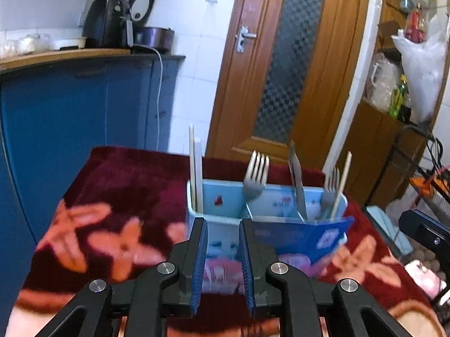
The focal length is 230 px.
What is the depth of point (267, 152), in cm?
157.4
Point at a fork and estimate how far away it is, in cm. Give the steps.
Position in the image: (257, 171)
Edges: (244, 176), (266, 183)
Size in the image = √((266 − 244)² + (183 − 176)²) = 23 px
True size ≈ 2.5 cm
Depth = focal length × true size / size in the image = 230 × 2.5 / 23 = 25.0 cm
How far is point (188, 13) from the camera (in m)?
1.254
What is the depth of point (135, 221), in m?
0.298
